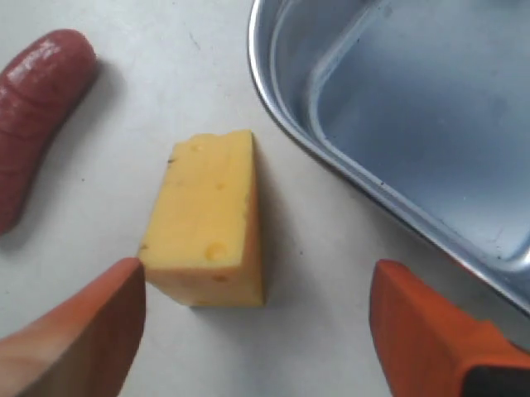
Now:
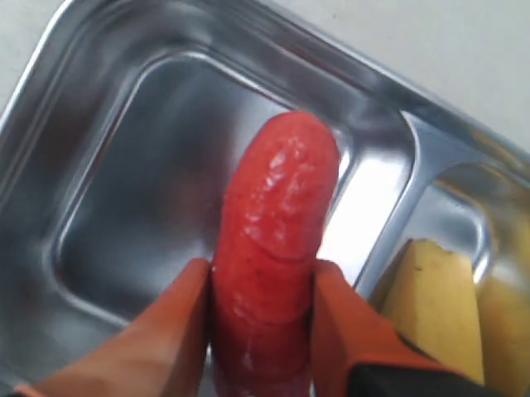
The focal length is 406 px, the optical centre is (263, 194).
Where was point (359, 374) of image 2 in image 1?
on the gripper
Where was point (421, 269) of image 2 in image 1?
out of view
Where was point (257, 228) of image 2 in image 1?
moved
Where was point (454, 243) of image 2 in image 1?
out of view
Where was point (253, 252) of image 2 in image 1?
moved
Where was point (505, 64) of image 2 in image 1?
out of view
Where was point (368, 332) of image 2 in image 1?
moved
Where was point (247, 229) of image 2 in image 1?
moved
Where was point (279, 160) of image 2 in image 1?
moved
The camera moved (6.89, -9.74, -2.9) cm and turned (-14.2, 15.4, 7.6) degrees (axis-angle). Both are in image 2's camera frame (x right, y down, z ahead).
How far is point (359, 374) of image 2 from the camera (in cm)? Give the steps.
In image 1: it moves with the camera, so can't triangulate
Depth ≈ 6.5 cm
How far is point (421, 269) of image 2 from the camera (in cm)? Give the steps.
In image 1: out of view, so can't triangulate
Depth ≈ 18.4 cm
